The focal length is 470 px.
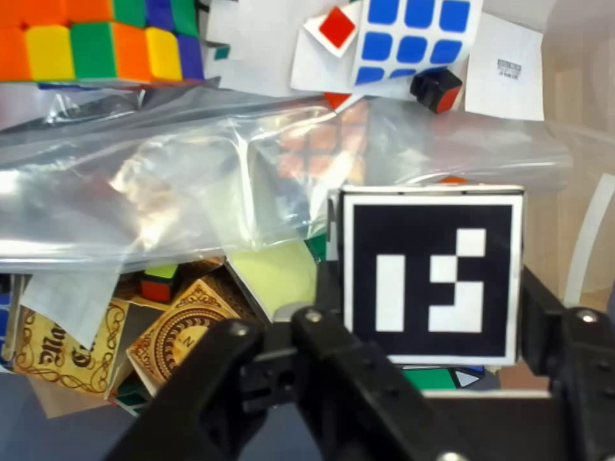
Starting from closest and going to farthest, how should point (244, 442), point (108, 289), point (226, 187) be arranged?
1. point (244, 442)
2. point (108, 289)
3. point (226, 187)

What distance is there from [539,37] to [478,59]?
53 millimetres

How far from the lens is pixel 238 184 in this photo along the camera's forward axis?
27.2cm

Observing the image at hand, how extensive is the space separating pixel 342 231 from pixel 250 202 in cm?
13.8

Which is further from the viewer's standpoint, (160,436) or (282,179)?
(282,179)

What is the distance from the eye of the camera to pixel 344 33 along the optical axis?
239mm

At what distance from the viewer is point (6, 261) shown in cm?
21.6

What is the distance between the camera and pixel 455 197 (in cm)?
13.8

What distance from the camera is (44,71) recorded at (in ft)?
0.563

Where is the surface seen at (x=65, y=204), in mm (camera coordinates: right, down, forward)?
(-114, -12, 230)

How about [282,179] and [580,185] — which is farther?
[580,185]

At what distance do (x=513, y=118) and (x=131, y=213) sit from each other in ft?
0.752

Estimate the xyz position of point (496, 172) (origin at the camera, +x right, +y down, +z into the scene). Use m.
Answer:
(0.108, -0.034, 0.264)

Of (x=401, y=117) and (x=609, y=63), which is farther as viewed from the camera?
(x=609, y=63)

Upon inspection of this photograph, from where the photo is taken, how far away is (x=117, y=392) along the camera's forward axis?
0.293m

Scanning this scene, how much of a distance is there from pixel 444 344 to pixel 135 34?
149 mm

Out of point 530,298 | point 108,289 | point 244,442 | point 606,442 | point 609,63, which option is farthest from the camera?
point 609,63

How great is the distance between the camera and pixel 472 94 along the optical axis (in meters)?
0.275

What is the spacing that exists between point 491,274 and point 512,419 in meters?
0.060

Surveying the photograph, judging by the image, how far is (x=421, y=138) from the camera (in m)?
0.272

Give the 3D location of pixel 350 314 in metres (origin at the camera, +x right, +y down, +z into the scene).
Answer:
(0.013, 0.026, 0.146)

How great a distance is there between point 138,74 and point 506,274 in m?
0.143

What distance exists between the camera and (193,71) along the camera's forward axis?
8.03 inches
